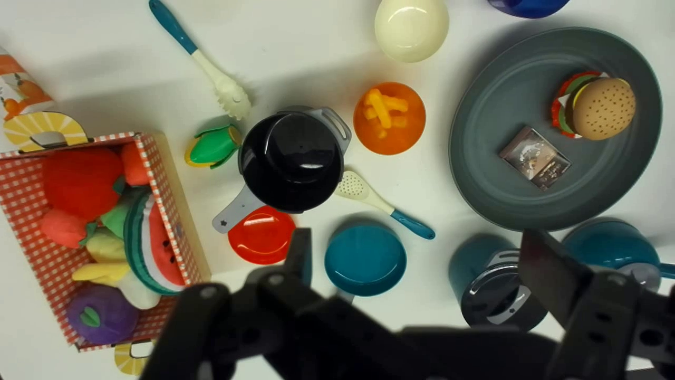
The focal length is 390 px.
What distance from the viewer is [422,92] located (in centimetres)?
48.0

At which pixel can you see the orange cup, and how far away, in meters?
(388, 144), 0.423 meters

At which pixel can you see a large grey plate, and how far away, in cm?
(488, 132), 49.2 cm

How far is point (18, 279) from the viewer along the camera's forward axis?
0.583 meters

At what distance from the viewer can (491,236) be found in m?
0.549

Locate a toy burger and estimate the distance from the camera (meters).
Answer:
(604, 107), 0.414 meters

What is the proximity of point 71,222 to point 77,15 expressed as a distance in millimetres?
241

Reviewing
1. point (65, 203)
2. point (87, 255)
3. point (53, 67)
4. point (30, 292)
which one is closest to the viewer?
point (65, 203)

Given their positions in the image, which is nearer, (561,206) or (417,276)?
(561,206)

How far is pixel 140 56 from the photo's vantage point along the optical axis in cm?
46.5

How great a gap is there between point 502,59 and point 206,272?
0.473 metres

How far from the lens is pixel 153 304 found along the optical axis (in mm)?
490

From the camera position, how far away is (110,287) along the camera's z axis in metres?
0.493

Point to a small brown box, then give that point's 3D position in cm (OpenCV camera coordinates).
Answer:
(534, 158), at (24.5, -4.0, 48.4)

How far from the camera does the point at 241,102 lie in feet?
1.545

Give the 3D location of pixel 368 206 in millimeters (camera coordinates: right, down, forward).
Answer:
(40, 22, 536)

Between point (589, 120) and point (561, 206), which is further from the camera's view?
point (561, 206)

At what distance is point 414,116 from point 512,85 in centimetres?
15.3

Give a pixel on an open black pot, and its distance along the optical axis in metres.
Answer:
(290, 161), 0.505 metres

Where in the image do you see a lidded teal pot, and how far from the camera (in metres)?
(504, 298), 0.486 metres

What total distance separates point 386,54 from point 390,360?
0.436m

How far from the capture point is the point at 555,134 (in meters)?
0.490

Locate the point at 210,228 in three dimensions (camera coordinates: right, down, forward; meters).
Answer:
(-0.183, 0.054, 0.550)
